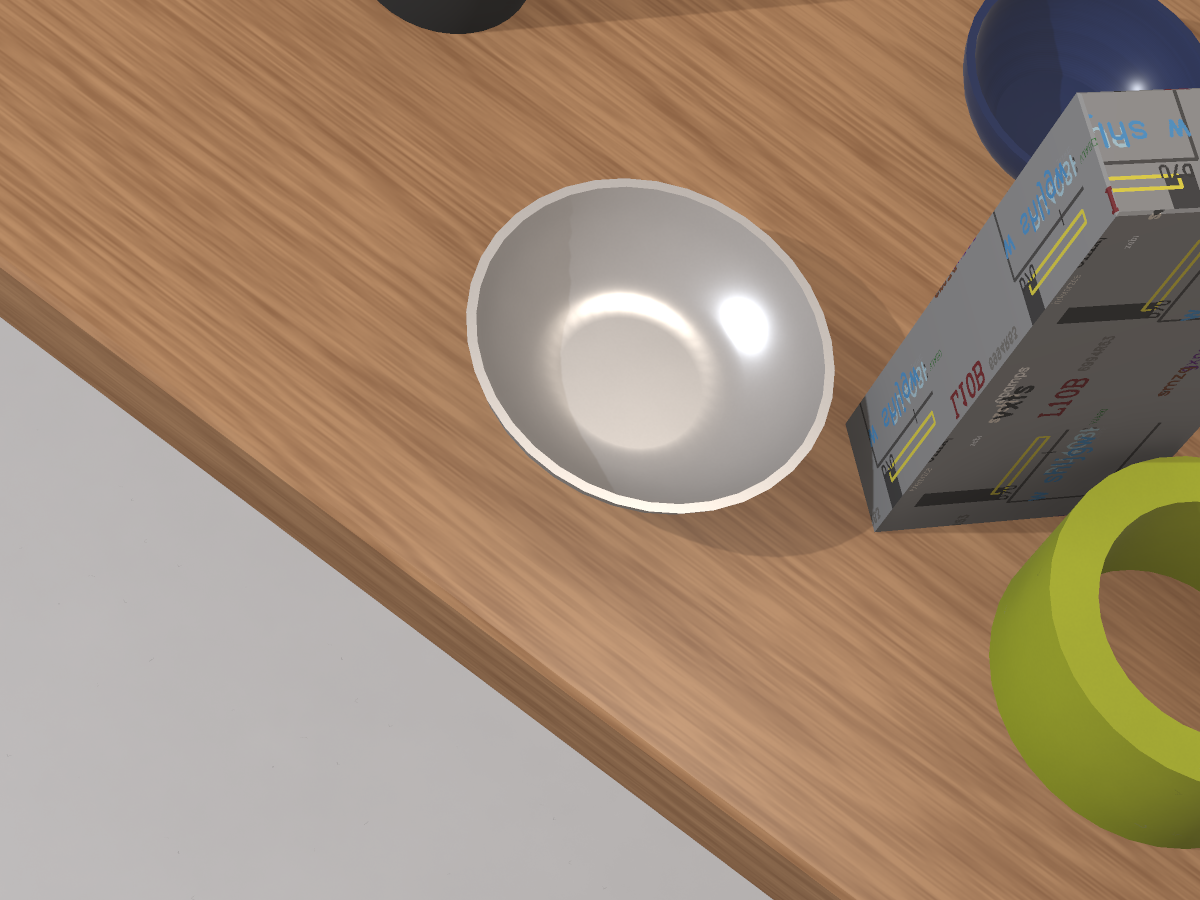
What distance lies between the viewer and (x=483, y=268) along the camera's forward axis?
0.911 meters

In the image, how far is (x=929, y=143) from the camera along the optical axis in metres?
1.013

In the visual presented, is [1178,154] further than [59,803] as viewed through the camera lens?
No

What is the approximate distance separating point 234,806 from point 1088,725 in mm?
948

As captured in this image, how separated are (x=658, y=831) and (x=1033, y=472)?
92.5 cm

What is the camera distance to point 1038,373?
2.814 feet

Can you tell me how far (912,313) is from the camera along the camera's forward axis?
980mm

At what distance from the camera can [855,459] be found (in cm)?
94.8

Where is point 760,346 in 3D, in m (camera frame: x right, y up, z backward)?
(0.049, 0.032, -0.945)

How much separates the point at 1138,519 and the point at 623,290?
17.1 centimetres

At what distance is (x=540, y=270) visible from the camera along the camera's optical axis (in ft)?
3.071

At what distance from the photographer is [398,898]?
1.755m

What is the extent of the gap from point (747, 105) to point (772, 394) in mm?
114

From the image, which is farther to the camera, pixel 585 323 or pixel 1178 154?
pixel 585 323

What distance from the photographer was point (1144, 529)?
927 millimetres

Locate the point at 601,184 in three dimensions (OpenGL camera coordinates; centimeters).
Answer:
(0.0, 8.0, -93.6)

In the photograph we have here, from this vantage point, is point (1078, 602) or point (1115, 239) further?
point (1078, 602)
